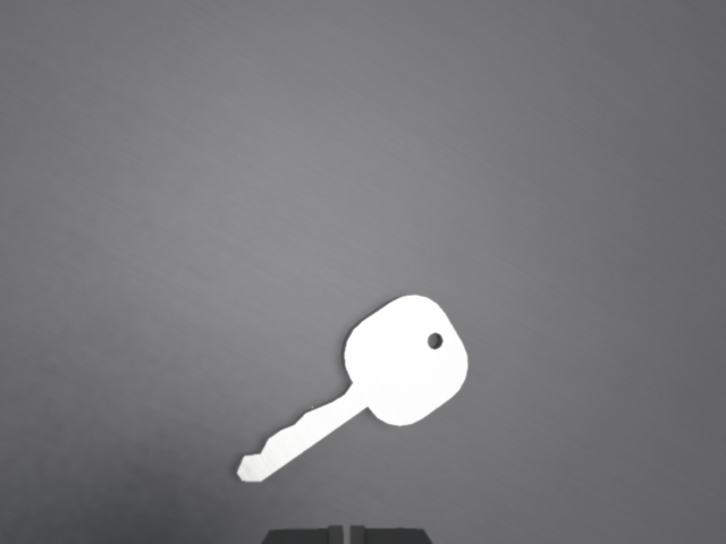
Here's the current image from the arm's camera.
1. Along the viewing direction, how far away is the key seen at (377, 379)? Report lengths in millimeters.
170
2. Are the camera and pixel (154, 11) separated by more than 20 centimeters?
no
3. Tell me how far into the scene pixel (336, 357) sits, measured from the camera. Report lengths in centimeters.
17.1
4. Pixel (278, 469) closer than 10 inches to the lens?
yes
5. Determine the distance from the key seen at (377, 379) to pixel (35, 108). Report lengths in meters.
0.090
